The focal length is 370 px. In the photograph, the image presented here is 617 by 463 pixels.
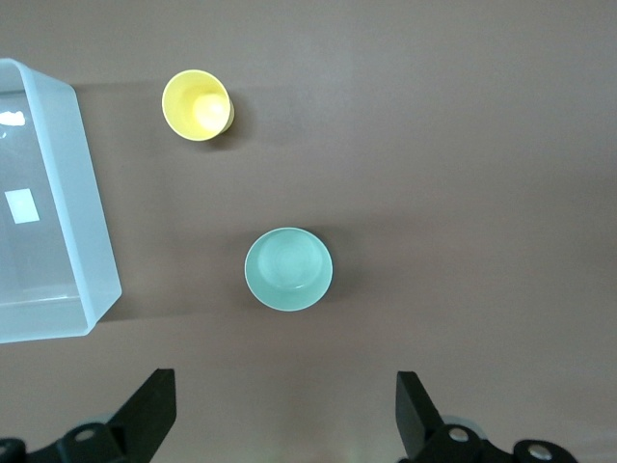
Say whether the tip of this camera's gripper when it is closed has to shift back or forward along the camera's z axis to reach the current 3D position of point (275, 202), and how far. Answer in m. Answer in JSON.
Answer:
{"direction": "forward", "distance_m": 0.364}

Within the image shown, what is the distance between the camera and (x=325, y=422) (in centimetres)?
62.6

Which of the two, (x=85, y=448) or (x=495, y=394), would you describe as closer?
(x=85, y=448)

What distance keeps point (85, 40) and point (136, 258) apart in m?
0.29

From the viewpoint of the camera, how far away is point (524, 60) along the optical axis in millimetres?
483

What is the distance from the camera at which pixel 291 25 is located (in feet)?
1.54

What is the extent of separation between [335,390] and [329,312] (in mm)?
141

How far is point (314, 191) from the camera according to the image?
1.722ft

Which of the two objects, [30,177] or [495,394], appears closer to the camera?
[30,177]

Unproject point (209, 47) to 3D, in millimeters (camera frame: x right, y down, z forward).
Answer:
(-130, -240, 475)

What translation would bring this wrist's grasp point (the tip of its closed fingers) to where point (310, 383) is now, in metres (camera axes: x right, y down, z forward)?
(0.009, 0.178, 0.442)

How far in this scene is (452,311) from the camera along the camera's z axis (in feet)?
1.89

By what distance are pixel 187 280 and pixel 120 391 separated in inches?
9.08

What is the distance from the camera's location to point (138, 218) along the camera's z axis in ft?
1.74

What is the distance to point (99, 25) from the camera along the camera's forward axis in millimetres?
466

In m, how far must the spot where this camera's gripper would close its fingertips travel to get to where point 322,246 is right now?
0.37

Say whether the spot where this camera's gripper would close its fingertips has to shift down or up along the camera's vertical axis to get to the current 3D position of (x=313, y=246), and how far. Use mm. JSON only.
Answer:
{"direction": "up", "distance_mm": 47}

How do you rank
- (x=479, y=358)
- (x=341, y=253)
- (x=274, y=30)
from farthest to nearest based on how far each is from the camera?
(x=479, y=358) → (x=341, y=253) → (x=274, y=30)

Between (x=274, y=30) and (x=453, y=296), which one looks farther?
(x=453, y=296)

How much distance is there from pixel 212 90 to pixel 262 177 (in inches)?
5.06

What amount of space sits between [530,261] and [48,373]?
77.4 centimetres

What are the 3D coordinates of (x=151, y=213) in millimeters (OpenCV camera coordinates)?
(-227, -31, 530)

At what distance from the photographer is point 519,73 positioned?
0.49 m

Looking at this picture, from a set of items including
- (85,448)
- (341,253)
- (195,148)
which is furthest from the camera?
(341,253)

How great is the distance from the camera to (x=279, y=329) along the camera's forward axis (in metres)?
0.58

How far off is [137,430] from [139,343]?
1.720 ft

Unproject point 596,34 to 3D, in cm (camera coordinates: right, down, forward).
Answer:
(36.5, -25.8, 47.7)
